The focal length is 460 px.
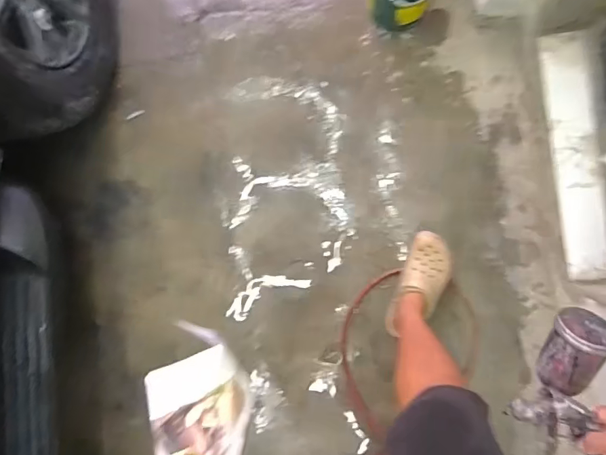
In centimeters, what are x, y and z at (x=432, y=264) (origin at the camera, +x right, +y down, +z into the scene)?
(32.8, 9.1, 115.6)

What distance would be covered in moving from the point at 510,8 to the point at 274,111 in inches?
27.44

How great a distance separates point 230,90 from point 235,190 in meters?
0.29

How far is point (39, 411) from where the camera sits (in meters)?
1.04

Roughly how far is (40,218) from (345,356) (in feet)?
2.72

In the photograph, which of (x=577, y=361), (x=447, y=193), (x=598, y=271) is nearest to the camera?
(x=577, y=361)

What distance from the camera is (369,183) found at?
1371 millimetres

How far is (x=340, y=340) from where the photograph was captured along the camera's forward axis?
4.366 feet

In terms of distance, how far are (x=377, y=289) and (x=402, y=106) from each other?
52.9 cm

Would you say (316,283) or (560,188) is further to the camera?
(316,283)

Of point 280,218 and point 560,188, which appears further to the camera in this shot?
point 280,218

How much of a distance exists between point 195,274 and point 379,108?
0.72 m

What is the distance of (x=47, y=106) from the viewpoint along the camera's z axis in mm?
1102

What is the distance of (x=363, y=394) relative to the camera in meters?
1.27

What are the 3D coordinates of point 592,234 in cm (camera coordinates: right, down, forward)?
(70.3, 1.7, 108.1)

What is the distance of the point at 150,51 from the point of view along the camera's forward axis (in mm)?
1433

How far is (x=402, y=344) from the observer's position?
103.4 cm

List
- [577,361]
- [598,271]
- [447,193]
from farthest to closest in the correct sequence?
[447,193] → [598,271] → [577,361]

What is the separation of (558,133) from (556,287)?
1.311 ft

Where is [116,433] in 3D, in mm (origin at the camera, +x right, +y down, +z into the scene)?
(-524, 584, 1390)

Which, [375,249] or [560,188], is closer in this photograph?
[560,188]

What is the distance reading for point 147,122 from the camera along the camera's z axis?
4.519 ft

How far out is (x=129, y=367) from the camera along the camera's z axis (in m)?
1.39
